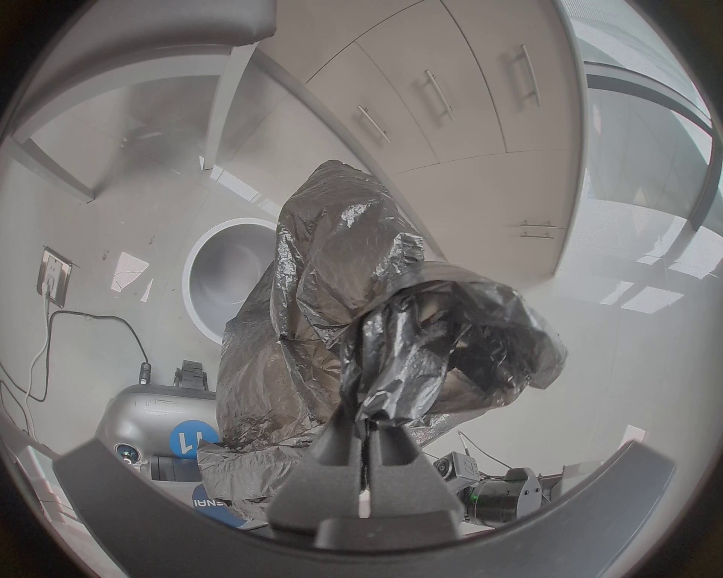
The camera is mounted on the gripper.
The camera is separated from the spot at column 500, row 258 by 92.2 centimetres.
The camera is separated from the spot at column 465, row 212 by 73.4 centimetres.
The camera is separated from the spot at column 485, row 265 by 106.5 centimetres.
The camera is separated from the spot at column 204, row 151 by 36.3 centimetres.
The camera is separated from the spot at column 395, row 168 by 66.1 centimetres.
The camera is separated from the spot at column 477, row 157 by 47.1 centimetres.
